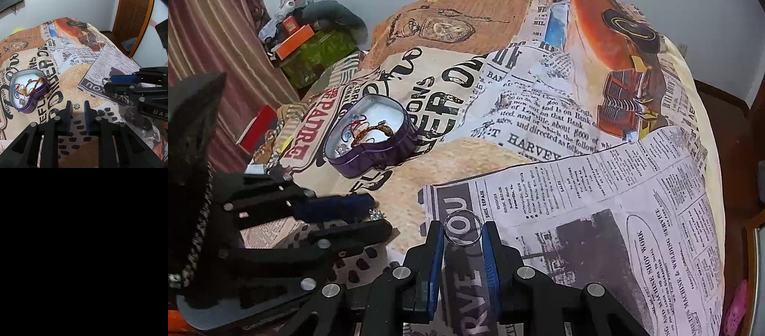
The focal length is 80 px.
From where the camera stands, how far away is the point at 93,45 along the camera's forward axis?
300 mm

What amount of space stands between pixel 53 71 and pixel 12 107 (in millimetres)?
149

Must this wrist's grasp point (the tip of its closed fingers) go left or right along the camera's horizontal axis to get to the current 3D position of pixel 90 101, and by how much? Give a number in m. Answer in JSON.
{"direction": "right", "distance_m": 0.020}

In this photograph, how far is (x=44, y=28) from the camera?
442 mm

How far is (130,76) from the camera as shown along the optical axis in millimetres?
118

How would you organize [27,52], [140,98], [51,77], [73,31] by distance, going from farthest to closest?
[73,31] > [27,52] > [51,77] > [140,98]

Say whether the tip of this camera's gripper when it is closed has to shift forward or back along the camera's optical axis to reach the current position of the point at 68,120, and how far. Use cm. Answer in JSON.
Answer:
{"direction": "back", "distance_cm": 5.1}

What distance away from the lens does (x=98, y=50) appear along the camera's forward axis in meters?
0.29

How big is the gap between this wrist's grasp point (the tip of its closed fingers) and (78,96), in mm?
14

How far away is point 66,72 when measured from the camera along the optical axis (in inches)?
6.80

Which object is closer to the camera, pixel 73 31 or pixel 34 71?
pixel 34 71

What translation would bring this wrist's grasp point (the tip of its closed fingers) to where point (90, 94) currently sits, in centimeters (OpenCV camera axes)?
(2.1, -1.5, 1.3)

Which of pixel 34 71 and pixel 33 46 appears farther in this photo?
pixel 33 46

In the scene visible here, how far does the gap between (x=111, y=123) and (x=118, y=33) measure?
2.13 metres

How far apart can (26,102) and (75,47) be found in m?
0.27

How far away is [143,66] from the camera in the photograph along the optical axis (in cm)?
92.9

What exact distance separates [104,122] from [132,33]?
1.93 m

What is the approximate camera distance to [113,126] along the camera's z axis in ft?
0.22

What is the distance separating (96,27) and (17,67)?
6.100ft

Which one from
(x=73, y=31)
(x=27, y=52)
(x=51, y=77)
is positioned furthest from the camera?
(x=73, y=31)

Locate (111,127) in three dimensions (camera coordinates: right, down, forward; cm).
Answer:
(2.7, 4.2, 6.6)

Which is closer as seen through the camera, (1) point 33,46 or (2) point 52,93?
(2) point 52,93

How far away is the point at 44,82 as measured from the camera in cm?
14.7

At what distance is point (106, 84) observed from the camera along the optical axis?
124 mm

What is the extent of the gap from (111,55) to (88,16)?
1.47m

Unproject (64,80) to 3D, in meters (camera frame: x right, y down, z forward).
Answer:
(-0.039, -0.006, 0.155)

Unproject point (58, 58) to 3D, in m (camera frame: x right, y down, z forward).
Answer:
(-0.076, -0.078, 0.226)
